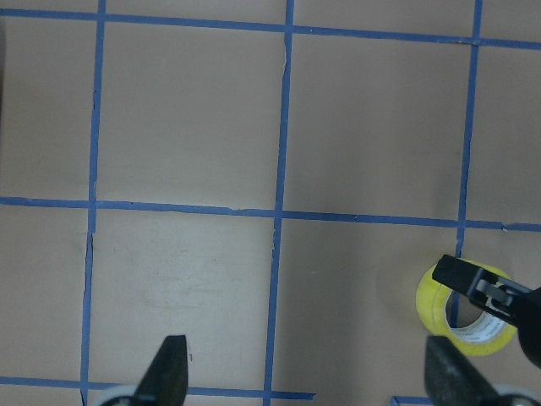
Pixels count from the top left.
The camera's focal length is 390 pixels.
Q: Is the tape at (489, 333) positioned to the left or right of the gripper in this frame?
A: Right.
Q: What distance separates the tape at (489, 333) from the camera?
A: Approx. 48.2 centimeters.
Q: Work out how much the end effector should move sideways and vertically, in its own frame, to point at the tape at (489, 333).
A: Right: 25.2 centimeters, then down: 13.7 centimeters.
